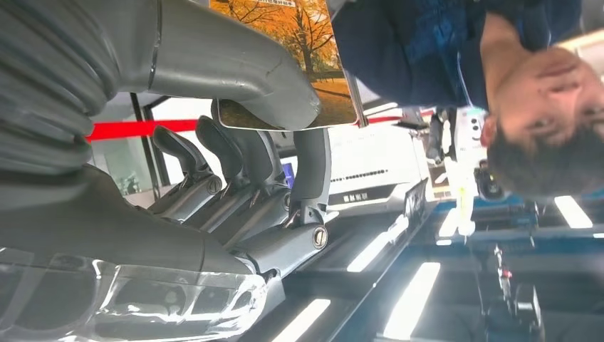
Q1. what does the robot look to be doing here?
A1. It seems to be holding a flat card-like item between its thumb and fingers.

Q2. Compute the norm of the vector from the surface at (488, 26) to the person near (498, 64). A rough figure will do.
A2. 8 cm

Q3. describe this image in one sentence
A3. A dark grey robotic hand grips a flat item with an orange autumn tree picture, while a dark-haired person appears upside down at the right in a room with bright strip lights.

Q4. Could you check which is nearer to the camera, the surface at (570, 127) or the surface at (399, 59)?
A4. The surface at (570, 127)

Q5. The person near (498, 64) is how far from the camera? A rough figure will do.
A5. 53 cm

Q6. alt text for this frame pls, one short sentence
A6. Grey robot hand holding an autumn tree picture, with an upside-down person in the background.

